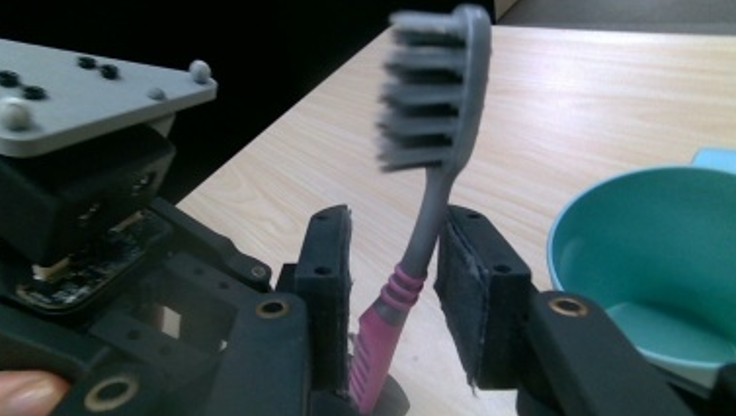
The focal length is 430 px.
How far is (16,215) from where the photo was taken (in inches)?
3.83

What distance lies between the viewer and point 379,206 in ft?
1.26

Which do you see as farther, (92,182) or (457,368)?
(457,368)

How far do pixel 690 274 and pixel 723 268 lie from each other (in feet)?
0.05

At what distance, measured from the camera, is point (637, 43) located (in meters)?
0.40

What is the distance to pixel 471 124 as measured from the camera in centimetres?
8.3

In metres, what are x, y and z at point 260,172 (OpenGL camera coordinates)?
(-0.128, 0.042, -0.503)

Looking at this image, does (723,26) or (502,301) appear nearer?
(502,301)

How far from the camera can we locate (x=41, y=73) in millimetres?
98

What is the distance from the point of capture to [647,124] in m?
0.33

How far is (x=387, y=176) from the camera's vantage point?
40.9 cm

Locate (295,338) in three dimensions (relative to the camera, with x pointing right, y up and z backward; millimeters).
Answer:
(-10, -19, -60)

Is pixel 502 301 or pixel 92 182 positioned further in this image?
pixel 92 182

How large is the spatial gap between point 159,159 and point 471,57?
8.6 centimetres

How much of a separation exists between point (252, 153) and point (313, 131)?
3.42 inches

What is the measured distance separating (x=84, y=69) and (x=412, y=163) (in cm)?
8.8

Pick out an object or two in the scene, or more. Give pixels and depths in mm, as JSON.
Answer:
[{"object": "cup", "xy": [666, 245], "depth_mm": 200}]

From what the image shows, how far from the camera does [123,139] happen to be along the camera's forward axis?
111 millimetres
